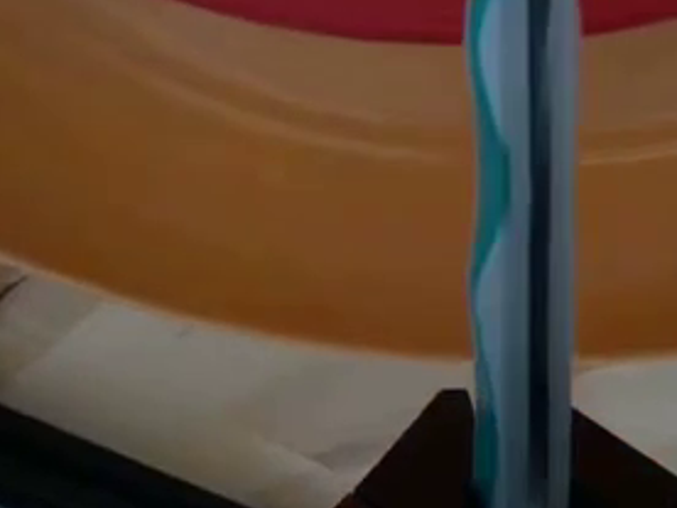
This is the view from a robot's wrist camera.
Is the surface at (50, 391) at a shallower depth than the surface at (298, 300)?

No

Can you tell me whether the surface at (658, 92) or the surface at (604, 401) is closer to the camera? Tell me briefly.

It's the surface at (658, 92).

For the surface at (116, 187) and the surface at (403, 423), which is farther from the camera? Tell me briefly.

I'd go with the surface at (403, 423).

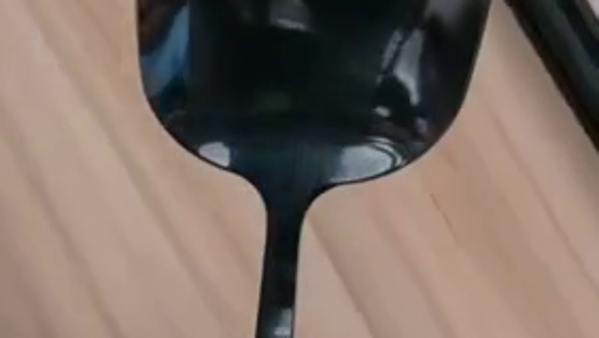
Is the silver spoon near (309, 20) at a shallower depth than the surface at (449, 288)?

Yes

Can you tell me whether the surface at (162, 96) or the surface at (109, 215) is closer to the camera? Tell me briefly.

It's the surface at (162, 96).

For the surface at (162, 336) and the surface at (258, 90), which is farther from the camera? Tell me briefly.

I'd go with the surface at (162, 336).

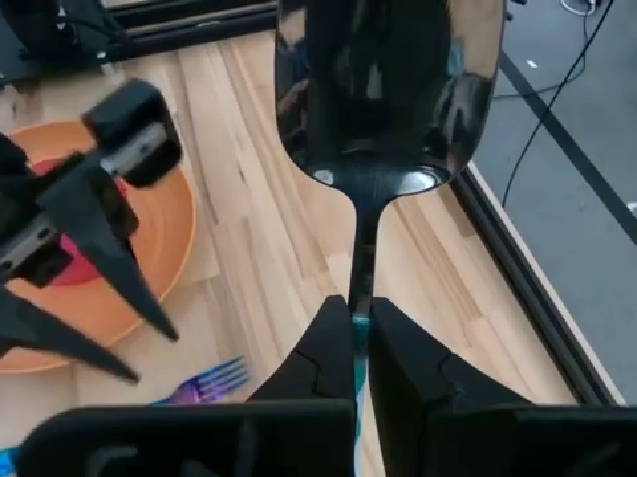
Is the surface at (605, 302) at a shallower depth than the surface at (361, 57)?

No

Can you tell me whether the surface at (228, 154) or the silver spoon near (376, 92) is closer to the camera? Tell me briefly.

It's the silver spoon near (376, 92).

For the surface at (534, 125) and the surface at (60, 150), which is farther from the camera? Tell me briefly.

I'd go with the surface at (534, 125).

